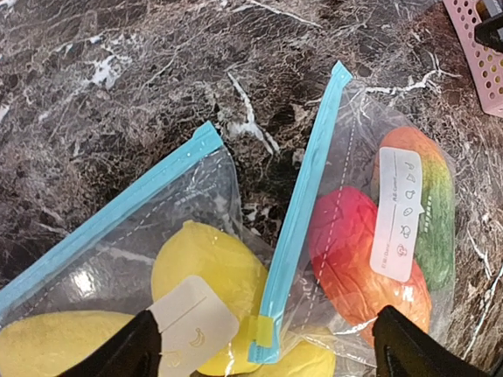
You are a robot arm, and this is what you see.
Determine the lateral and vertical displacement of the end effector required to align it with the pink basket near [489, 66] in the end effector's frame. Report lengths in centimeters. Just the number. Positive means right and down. [27.2, -8.8]
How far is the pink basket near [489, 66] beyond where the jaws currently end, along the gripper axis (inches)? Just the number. 9.5
